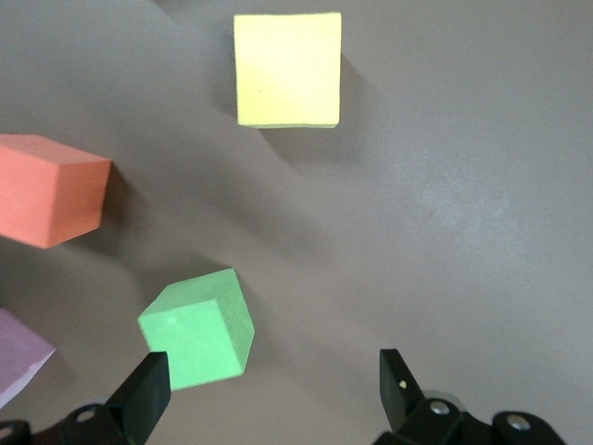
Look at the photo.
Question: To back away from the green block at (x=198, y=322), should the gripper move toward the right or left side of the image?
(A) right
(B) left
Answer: (A)

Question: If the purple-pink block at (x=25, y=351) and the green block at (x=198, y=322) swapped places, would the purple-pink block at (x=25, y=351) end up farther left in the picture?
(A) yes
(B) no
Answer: (B)

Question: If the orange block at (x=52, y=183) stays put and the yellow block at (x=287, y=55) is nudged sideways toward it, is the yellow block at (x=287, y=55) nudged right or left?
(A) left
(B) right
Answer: (A)

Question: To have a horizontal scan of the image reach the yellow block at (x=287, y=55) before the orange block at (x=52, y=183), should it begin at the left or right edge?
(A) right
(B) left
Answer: (A)

